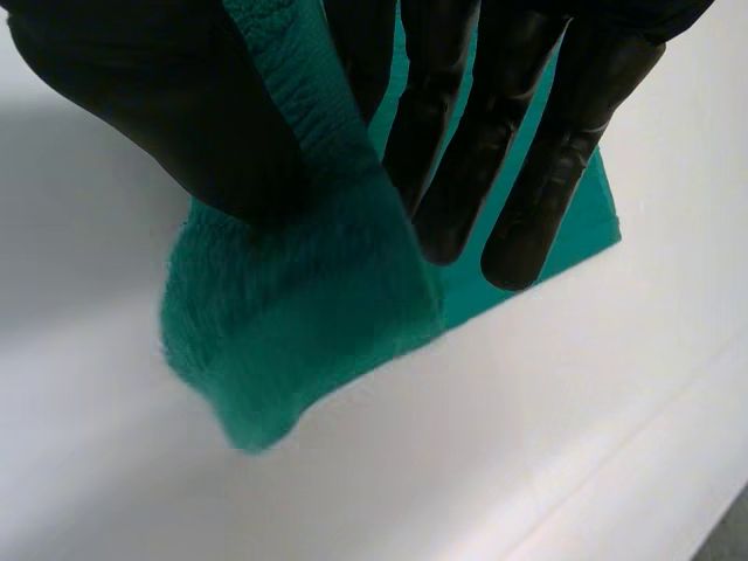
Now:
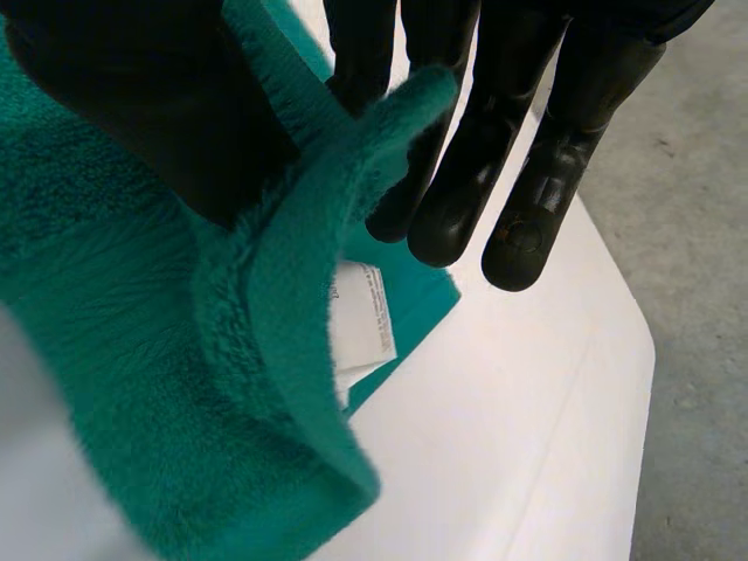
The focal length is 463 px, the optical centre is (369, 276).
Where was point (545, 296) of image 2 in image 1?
[717, 263]
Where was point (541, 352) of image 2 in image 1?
[694, 312]
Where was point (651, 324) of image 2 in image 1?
out of view
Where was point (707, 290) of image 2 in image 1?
out of view
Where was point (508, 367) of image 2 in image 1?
[657, 314]
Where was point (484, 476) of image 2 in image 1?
[605, 390]
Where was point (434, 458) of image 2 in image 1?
[569, 359]
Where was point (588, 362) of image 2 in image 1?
[740, 339]
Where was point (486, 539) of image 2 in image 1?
[591, 437]
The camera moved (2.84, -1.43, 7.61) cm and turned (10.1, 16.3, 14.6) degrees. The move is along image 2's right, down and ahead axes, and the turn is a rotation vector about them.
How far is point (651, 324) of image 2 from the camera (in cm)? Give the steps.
Same point in image 1: out of view, so can't triangulate
Depth by eye ≈ 61.6 cm
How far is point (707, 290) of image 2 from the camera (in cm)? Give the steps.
Same point in image 1: out of view, so can't triangulate
Depth by eye ≈ 56.6 cm
